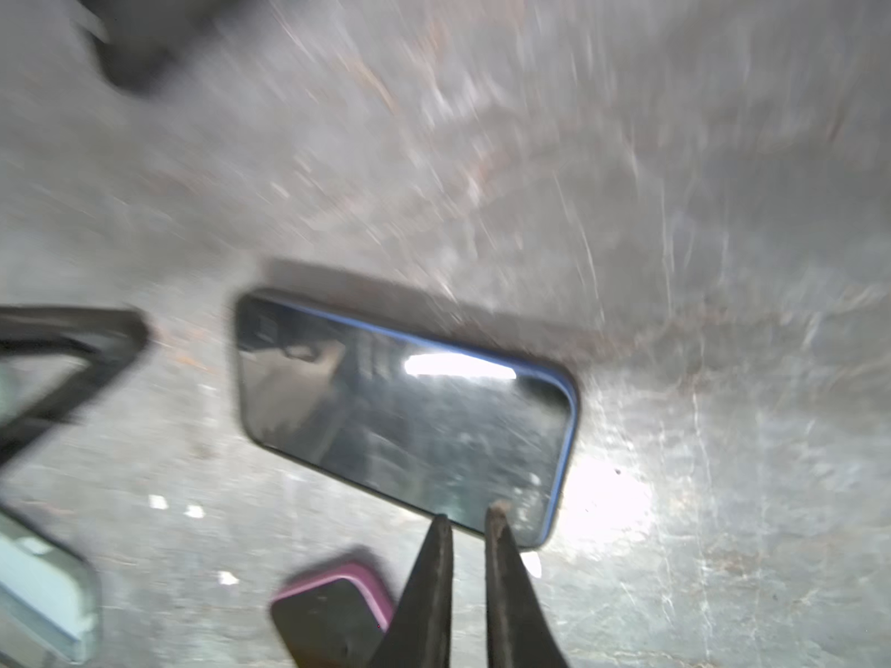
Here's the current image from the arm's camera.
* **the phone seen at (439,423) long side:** 0.149m
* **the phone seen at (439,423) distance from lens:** 0.148m
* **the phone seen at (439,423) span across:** 0.071m
